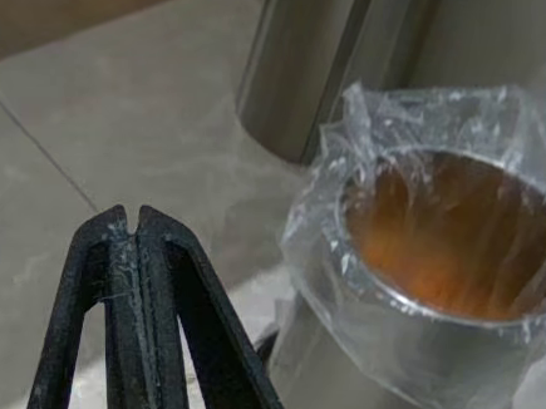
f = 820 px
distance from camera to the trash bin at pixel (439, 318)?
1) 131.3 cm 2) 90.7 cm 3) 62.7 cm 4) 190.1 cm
3) 62.7 cm
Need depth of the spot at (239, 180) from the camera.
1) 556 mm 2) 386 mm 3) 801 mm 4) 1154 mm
4) 1154 mm
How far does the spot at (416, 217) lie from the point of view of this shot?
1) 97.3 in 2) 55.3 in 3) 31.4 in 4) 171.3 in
3) 31.4 in
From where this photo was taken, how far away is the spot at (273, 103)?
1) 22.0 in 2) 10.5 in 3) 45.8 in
3) 45.8 in
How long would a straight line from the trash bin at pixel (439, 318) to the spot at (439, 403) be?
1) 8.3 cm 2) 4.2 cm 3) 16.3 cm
1) 8.3 cm
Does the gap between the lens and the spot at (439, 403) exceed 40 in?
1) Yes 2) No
2) No
